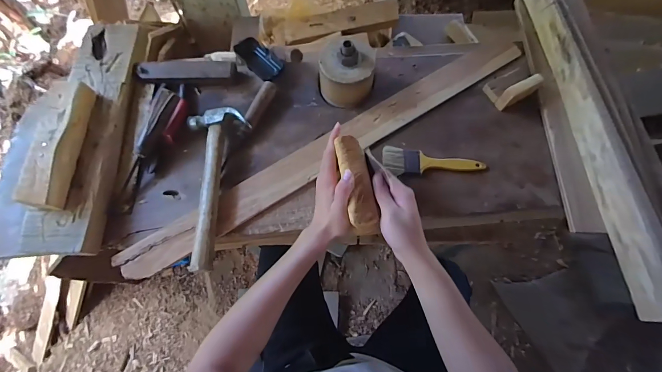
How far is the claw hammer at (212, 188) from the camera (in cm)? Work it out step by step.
Edge pixels: (208, 110), (210, 269)
Actual size across the view ~ 26.7 cm
Apparent size = sqrt((210 - 208)**2 + (269 - 110)**2) = 159 px
Focal length ~ 320 px
Distance = focal length * actual size / apparent size = 320 * 26.7 / 159 = 53.7 cm
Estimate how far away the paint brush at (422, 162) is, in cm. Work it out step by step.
Edge pixels: (382, 151), (487, 167)
Actual size across the view ~ 18.8 cm
Apparent size = sqrt((487 - 382)**2 + (167 - 151)**2) = 106 px
Distance = focal length * actual size / apparent size = 320 * 18.8 / 106 = 56.8 cm
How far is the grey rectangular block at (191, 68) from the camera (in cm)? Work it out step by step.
Edge pixels: (136, 69), (235, 69)
Actual size across the view ~ 19.2 cm
Apparent size = 235 - 136 = 99 px
Distance = focal length * actual size / apparent size = 320 * 19.2 / 99 = 62.1 cm
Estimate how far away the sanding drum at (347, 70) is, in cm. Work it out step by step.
Edge pixels: (347, 35), (347, 108)
Actual size across the view ~ 13.2 cm
Apparent size = 108 - 35 = 73 px
Distance = focal length * actual size / apparent size = 320 * 13.2 / 73 = 57.9 cm
